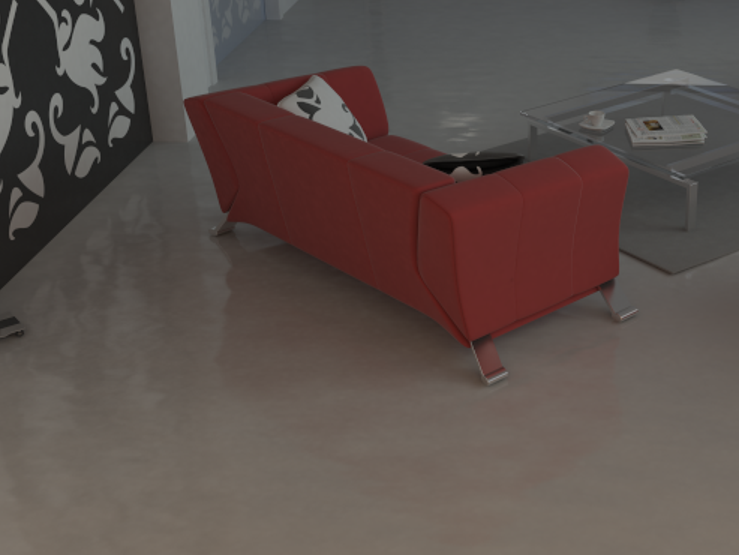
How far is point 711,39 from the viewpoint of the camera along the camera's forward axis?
28.5ft

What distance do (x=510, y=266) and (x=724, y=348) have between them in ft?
2.95

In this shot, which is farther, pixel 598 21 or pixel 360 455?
pixel 598 21

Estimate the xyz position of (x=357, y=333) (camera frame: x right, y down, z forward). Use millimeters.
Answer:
(-45, 223, 5280)

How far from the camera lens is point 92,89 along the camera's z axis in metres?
6.64

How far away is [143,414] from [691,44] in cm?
520

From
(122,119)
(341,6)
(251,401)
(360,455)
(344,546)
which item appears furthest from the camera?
(341,6)

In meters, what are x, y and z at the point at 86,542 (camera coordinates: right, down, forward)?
(-0.87, 0.81, 4.17)

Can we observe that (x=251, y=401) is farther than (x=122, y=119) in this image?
No

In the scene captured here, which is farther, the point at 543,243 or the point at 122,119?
the point at 122,119

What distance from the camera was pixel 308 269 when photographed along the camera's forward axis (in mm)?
5842

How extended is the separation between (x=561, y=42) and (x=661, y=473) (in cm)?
502

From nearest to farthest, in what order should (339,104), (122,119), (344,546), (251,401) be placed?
(344,546) < (251,401) < (339,104) < (122,119)

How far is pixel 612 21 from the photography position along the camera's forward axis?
30.2 feet

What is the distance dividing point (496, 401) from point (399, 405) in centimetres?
35

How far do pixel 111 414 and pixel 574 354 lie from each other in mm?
1722

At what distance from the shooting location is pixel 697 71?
26.6 ft

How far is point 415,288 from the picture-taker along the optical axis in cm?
500

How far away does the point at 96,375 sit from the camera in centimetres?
510

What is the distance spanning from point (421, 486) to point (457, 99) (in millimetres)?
3929

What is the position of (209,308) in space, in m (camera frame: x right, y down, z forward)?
(-0.66, 0.13, 5.56)

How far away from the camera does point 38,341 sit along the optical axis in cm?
538

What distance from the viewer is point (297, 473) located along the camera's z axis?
4.43 meters
